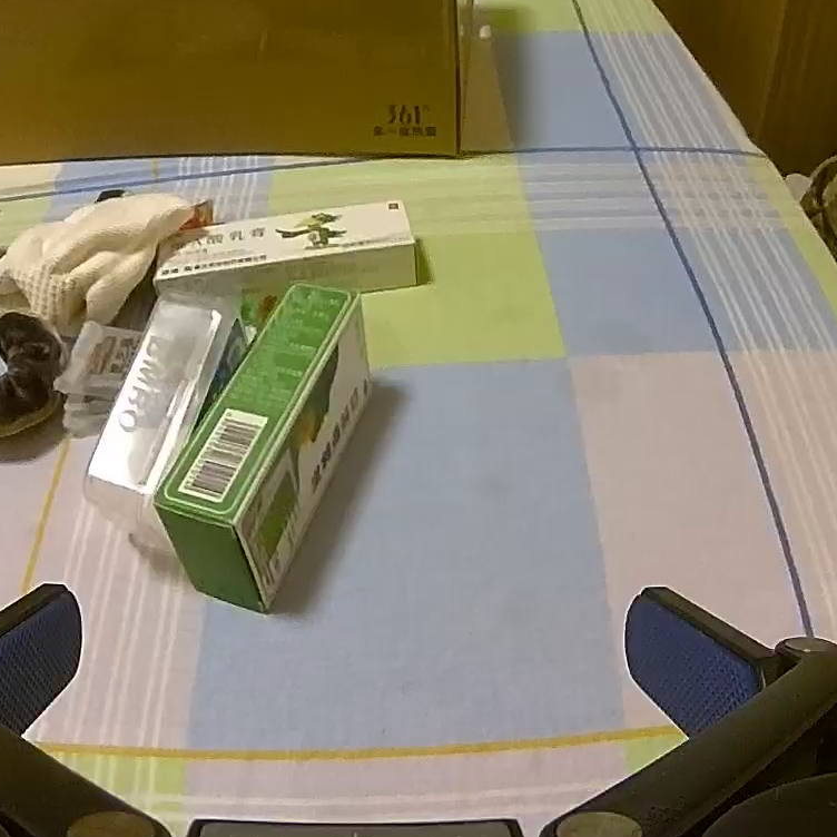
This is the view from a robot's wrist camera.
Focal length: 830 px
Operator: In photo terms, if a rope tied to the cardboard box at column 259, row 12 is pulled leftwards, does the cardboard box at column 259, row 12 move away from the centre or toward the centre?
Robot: Away from the centre
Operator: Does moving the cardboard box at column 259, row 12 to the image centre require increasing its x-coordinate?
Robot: Yes
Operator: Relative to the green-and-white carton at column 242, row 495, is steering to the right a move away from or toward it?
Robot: Away from
